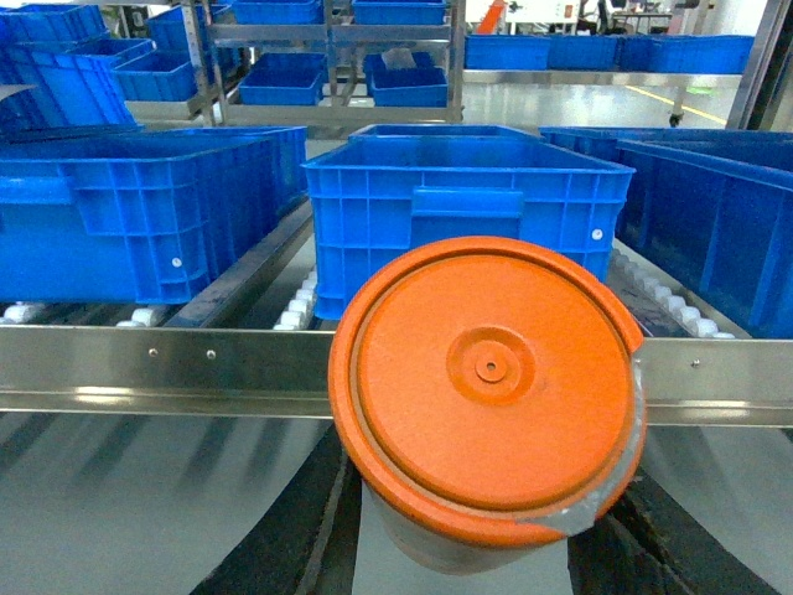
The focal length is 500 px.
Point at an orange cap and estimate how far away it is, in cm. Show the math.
Pixel: (483, 403)
Opposite edges: (344, 317), (620, 455)
Size in the image = √((620 - 344)² + (455 - 317)²) = 309 px
Actual size ≈ 4.1 cm
Distance from the camera = focal length × actual size / size in the image = 500 × 4.1 / 309 = 6.6 cm
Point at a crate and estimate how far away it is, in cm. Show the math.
Pixel: (394, 195)
Opposite edges: (315, 230), (621, 207)
Size in the image = √((621 - 315)² + (230 - 207)²) = 307 px
Actual size ≈ 30.3 cm
Distance from the camera = focal length × actual size / size in the image = 500 × 30.3 / 307 = 49.3 cm
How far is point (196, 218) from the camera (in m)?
0.566
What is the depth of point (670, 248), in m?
0.696
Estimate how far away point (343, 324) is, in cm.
6.8
